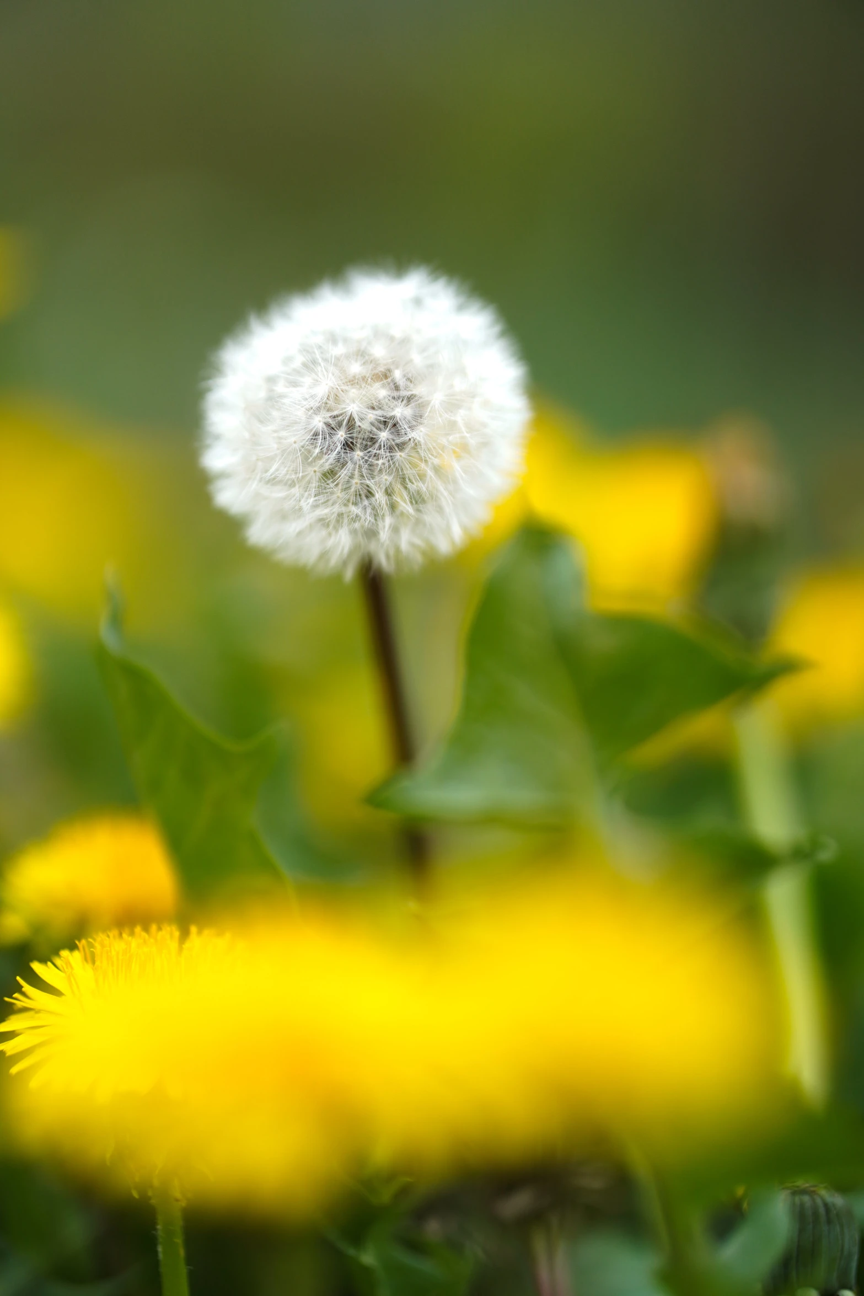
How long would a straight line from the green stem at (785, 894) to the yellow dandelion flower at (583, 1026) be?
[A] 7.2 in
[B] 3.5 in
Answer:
B
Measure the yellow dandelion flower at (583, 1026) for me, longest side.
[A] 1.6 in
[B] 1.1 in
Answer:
A
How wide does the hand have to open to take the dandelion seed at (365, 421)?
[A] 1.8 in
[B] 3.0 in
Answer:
A
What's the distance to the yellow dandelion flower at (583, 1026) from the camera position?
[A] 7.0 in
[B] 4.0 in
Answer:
A
